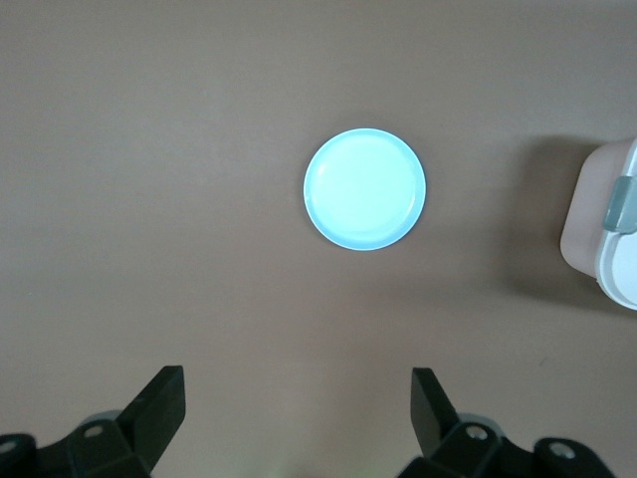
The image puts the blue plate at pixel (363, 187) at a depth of 60 cm.
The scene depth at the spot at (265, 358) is 66 cm.
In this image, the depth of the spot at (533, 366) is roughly 64 cm.
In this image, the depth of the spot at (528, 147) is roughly 58 cm.
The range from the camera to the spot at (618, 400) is 64 cm.
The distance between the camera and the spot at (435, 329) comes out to 64 cm.
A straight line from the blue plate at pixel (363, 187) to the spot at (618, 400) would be 55 cm long.
